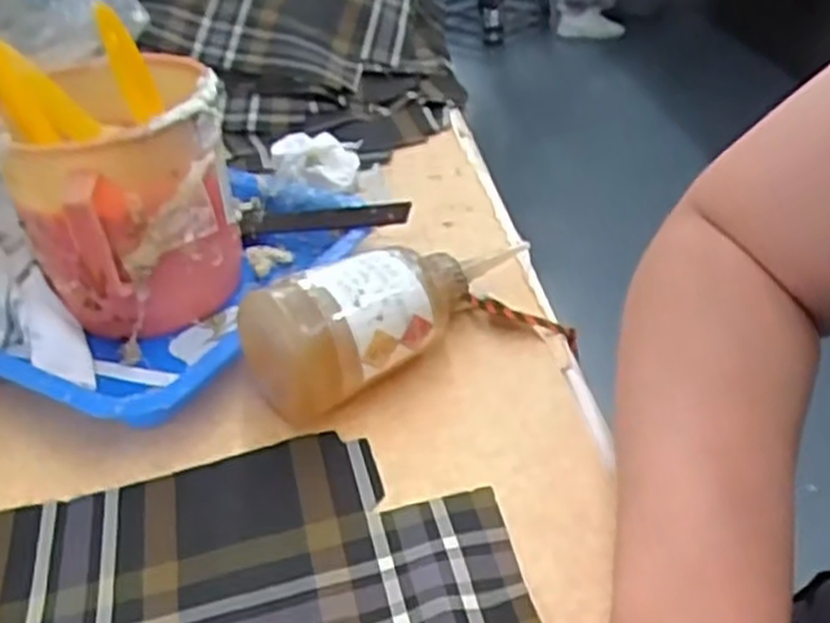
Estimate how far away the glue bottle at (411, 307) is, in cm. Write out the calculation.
Edge pixels: (238, 330), (527, 245)
Real span ≈ 15.3 cm
Apparent span = √((527 − 238)² + (330 − 245)²) = 301 px
Focal length ≈ 850 px
Distance = focal length × real span / apparent span = 850 × 15.3 / 301 = 43.2 cm
